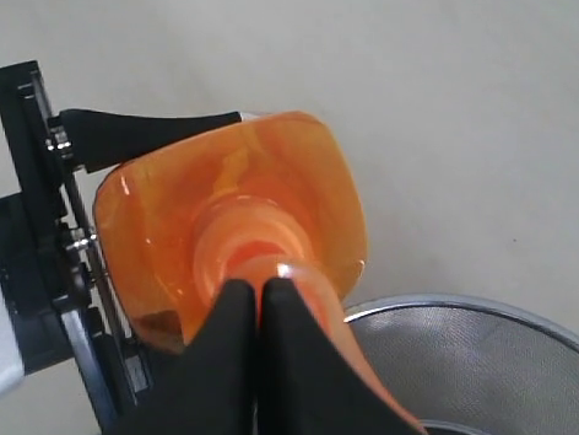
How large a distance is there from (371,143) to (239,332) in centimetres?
32.8

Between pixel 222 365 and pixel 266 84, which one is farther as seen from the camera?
pixel 266 84

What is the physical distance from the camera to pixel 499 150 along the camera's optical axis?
0.400m

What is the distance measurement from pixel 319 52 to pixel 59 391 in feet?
0.939

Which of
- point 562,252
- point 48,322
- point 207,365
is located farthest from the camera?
point 562,252

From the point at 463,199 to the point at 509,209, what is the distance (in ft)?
0.091

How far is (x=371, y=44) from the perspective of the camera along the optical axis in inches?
17.32

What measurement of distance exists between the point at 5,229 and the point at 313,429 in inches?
6.88

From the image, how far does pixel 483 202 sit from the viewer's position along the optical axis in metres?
0.388

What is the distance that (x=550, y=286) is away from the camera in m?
0.366

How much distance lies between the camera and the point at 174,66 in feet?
1.474

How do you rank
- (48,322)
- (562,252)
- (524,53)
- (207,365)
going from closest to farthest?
(207,365) → (48,322) → (562,252) → (524,53)

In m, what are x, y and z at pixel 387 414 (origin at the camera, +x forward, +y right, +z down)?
(0.077, 0.012, 0.024)

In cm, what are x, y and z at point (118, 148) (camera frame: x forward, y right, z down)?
(21.5, -6.2, -2.5)

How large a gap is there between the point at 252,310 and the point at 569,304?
0.308m

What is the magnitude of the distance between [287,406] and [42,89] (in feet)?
0.600

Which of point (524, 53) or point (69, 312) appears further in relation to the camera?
point (524, 53)

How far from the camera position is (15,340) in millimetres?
194

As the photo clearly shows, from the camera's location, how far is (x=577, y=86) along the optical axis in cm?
41.1

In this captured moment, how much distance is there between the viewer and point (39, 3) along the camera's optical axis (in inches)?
19.18

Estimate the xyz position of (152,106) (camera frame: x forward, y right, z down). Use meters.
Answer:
(0.438, -0.101, -0.082)

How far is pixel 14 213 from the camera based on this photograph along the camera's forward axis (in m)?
0.214

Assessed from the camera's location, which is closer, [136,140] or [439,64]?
[136,140]
